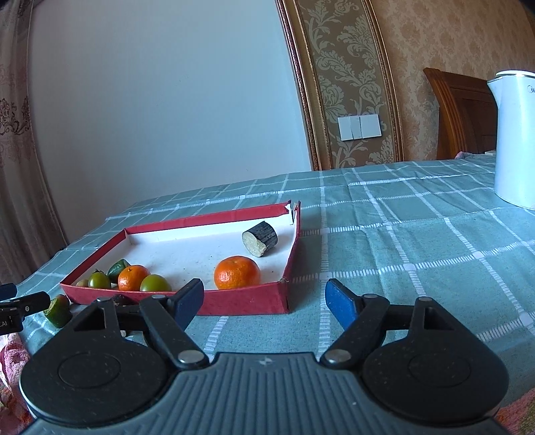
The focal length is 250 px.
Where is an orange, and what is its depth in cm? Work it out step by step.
Position in the image: (236, 271)
Opposite edges: (214, 275), (259, 268)
Size in pixels = sqrt((259 - 214)^2 + (275 - 268)^2) = 46 px
Actual size ≈ 4.5 cm
Distance = focal length * actual size / size in pixels = 250 * 4.5 / 46 = 24.5 cm
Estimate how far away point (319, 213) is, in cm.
40.2
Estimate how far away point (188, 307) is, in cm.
10.9
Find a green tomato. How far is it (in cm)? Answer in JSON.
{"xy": [154, 283], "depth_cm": 23.7}
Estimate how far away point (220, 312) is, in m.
0.216
